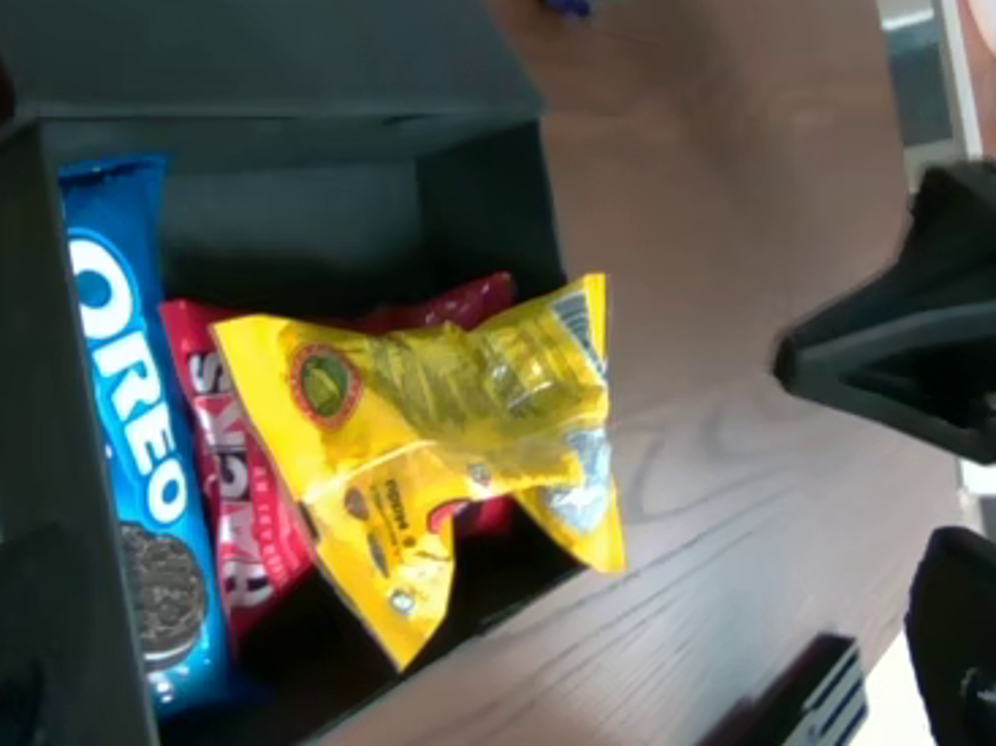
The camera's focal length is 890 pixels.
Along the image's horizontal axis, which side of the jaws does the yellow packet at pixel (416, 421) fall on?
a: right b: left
b
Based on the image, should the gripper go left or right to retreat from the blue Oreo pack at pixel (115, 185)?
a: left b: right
b
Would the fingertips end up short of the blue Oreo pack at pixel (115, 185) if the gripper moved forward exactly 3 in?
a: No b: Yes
b
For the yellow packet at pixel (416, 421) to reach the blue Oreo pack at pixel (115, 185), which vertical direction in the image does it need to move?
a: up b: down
a
